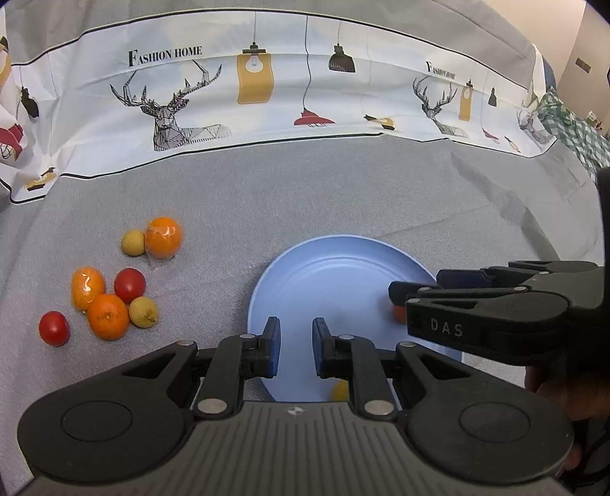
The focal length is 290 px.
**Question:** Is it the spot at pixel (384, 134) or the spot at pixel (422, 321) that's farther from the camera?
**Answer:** The spot at pixel (384, 134) is more distant.

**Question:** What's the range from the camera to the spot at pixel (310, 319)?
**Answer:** About 0.246 m.

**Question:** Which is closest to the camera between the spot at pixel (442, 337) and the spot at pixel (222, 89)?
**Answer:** That would be the spot at pixel (442, 337).

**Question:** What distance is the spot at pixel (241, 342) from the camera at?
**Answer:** The spot at pixel (241, 342) sits about 0.100 m away.

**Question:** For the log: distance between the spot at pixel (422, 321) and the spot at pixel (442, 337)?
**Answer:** Straight line: 0.017 m.

